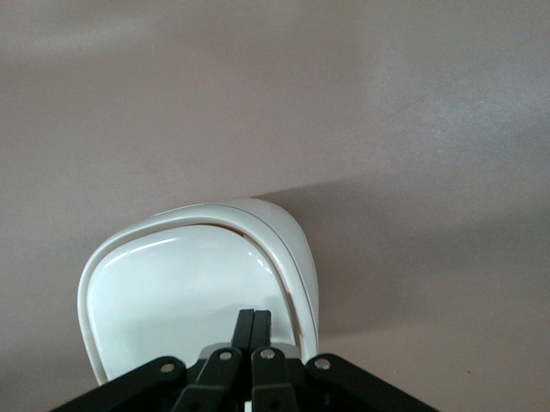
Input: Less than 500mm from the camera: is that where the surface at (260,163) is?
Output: Yes.
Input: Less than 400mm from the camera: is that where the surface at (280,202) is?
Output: Yes.
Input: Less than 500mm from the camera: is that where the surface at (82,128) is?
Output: Yes.
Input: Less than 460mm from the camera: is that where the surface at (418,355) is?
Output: Yes.
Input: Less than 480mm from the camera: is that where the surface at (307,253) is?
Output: Yes.
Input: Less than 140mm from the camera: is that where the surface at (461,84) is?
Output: No.
